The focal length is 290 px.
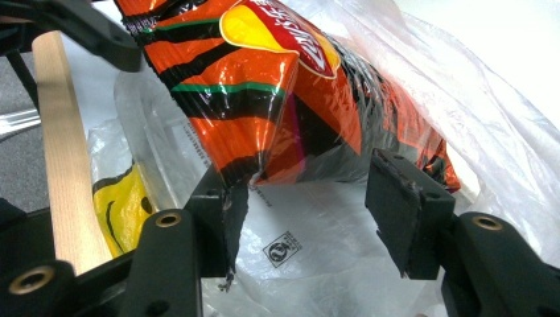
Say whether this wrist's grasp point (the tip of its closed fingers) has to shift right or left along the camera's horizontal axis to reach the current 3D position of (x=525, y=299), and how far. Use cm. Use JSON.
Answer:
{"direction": "right", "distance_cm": 3.2}

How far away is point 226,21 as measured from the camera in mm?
85

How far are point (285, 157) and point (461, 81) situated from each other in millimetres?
309

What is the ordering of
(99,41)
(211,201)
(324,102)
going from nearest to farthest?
1. (211,201)
2. (324,102)
3. (99,41)

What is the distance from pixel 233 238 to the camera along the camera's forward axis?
3.16 inches

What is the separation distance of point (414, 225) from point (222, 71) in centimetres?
6.6

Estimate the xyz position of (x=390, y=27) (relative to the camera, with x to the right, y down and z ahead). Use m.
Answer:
(0.147, -0.173, 0.378)

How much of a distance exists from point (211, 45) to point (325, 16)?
1.121ft

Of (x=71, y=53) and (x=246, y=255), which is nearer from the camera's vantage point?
(x=246, y=255)

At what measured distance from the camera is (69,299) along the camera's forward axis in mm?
55

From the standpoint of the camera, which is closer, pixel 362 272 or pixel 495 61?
pixel 362 272

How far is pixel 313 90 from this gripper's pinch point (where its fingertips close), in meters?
0.04

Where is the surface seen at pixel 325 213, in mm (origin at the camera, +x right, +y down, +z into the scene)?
(34, 40, 210)

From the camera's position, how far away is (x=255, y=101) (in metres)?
0.08

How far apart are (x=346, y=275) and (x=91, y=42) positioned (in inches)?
7.56

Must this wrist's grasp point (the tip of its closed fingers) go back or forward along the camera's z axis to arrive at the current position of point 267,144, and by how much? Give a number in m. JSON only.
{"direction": "back", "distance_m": 0.033}

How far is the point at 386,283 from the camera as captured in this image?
178 millimetres

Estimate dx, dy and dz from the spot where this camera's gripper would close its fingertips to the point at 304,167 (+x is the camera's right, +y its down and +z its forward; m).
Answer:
(0.001, -0.003, -0.002)

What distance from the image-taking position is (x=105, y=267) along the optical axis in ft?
0.21

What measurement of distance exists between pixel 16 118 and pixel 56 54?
1000mm

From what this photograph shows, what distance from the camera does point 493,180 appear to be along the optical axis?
23.4 centimetres

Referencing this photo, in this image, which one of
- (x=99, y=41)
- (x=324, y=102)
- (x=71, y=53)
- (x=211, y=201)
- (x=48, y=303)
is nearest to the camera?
(x=48, y=303)

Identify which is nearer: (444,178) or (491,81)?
(444,178)

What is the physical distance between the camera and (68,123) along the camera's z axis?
0.854 feet

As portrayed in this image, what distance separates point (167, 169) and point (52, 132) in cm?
13.9

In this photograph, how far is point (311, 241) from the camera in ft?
0.64

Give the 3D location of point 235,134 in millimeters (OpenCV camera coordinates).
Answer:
(-12, -7, 79)
